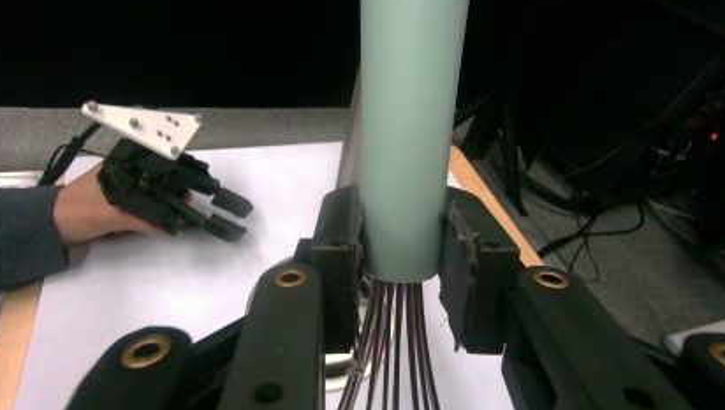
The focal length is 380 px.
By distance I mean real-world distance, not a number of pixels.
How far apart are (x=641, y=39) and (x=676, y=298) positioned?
2.930 ft

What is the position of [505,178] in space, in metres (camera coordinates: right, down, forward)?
(0.563, -0.104, 1.504)

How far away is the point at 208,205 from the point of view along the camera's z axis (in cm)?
45.7

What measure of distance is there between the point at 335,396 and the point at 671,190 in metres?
1.976

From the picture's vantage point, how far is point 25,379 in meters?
0.302

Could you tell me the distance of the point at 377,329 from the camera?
0.097m

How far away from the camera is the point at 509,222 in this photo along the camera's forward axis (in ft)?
1.812

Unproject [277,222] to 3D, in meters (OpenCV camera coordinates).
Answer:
(-0.102, 0.021, 0.457)

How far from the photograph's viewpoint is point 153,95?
4.436 ft

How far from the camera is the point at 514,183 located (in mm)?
1483

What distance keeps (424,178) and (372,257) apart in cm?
2.4

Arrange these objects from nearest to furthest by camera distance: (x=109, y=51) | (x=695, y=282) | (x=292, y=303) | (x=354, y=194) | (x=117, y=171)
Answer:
(x=292, y=303) < (x=354, y=194) < (x=117, y=171) < (x=109, y=51) < (x=695, y=282)

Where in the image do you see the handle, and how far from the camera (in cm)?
[412,141], 8.7 cm

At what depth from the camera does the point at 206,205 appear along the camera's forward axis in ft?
1.497

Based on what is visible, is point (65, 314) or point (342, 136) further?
point (342, 136)

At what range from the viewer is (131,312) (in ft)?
1.155

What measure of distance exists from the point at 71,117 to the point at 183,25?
55.7 cm

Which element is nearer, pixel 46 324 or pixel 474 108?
pixel 46 324
